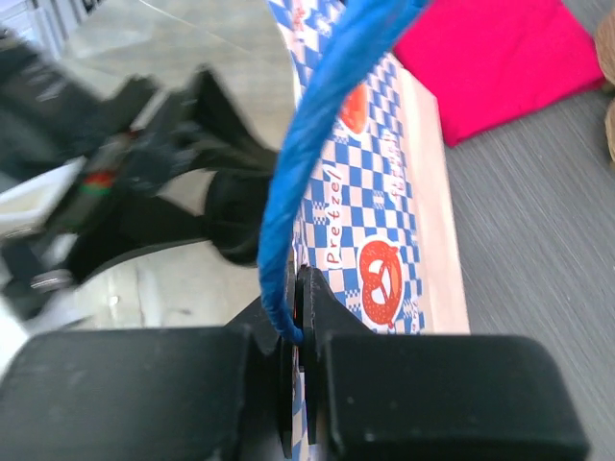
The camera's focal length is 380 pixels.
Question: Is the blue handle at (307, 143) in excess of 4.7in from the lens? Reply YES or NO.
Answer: NO

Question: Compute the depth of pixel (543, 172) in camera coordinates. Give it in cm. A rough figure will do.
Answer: 46

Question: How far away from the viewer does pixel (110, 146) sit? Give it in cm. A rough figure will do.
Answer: 14

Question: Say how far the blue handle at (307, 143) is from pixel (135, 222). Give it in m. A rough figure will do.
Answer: 0.20

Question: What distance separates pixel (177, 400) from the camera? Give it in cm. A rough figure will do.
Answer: 3

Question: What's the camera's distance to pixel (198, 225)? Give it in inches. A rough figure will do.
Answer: 11

